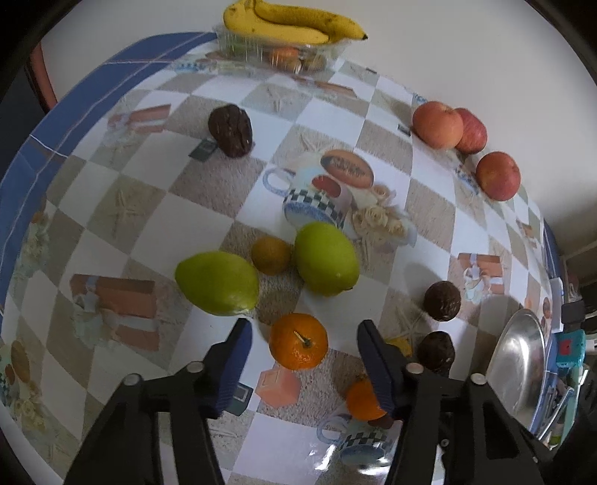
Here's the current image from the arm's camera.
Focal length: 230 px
Give your best guess for how wide the small brownish-yellow round fruit at column 270, row 253 is. Tell me briefly. Answer: I'd estimate 2.7cm.
how wide the orange at column 297, row 337 is? Tell me briefly. Answer: I'd put it at 3.5cm.
Any idea how far the dark brown fruit at column 442, row 297 is from the orange at column 297, row 337? Tell me briefly. Answer: Roughly 12.1cm in a straight line.
